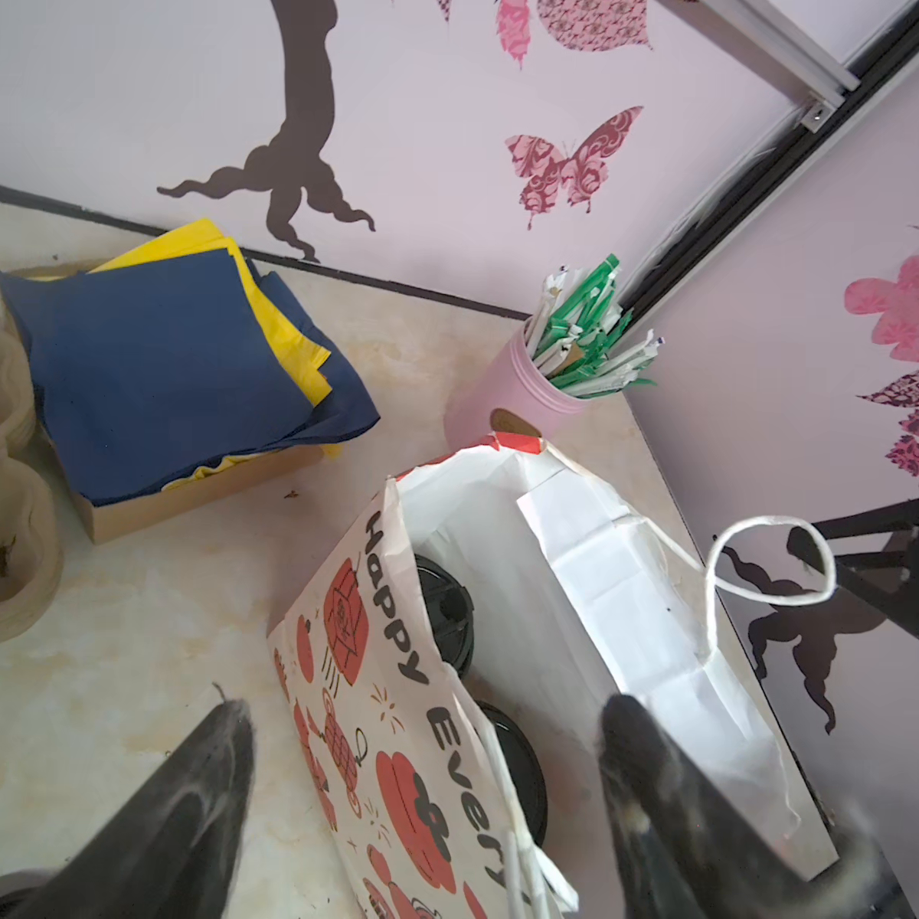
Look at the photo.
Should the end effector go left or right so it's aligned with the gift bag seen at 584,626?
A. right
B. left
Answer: A. right
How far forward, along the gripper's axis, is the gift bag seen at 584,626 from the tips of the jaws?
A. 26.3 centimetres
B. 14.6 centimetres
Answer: B. 14.6 centimetres
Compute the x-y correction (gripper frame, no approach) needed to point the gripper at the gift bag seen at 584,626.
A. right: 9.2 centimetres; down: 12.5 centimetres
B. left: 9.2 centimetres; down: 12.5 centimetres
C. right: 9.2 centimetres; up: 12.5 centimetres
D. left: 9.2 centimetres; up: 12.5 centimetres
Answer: A. right: 9.2 centimetres; down: 12.5 centimetres
